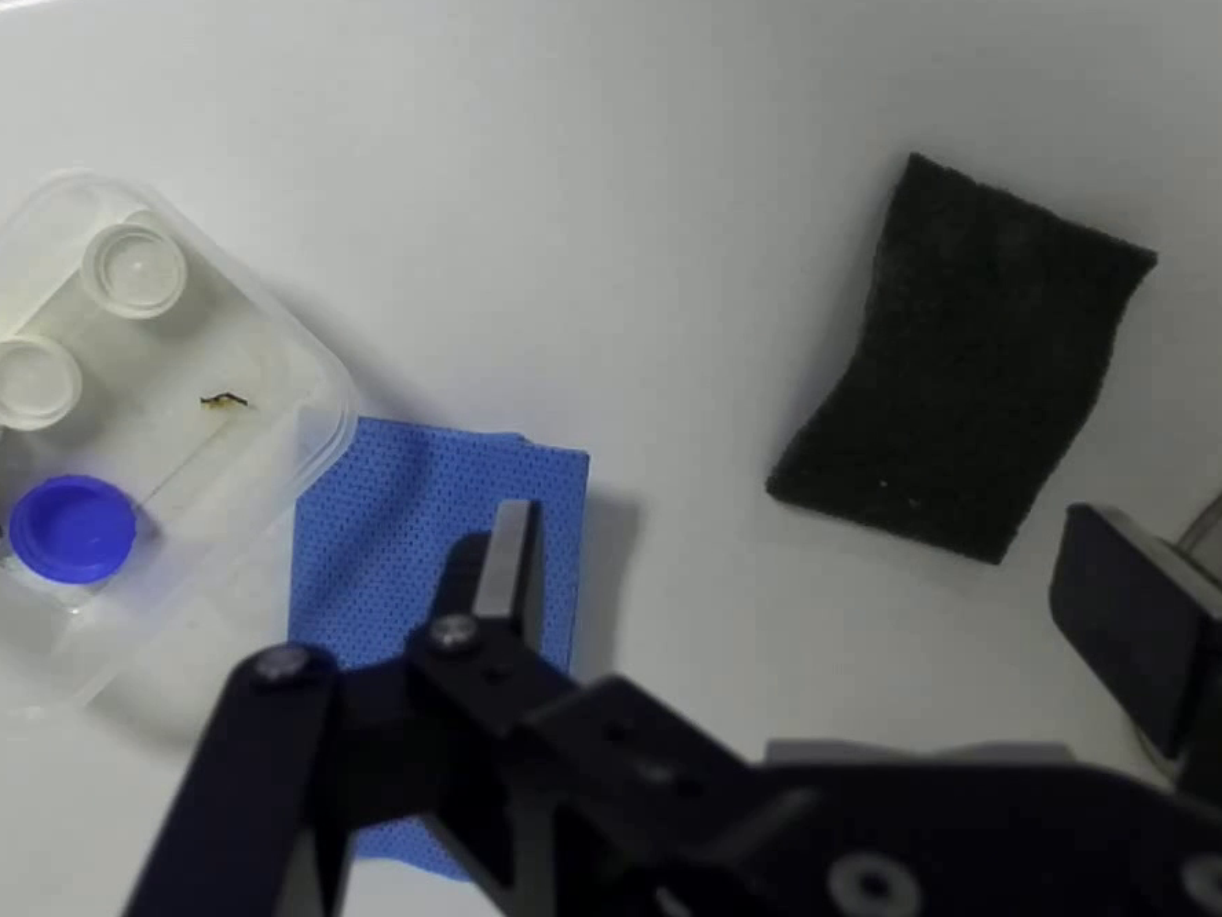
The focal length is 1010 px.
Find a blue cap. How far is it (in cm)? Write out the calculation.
Pixel: (69, 533)
Endpoints: (72, 475), (72, 583)
Size in the image = 583 - 475 = 108 px
Real size ≈ 4.0 cm
Depth = focal length · real size / size in the image = 1010 · 4.0 / 108 = 37.4 cm
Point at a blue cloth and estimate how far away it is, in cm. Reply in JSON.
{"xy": [406, 494], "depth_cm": 36.6}
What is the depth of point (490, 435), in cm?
36.6
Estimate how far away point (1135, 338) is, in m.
0.42
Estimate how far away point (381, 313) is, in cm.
36.1
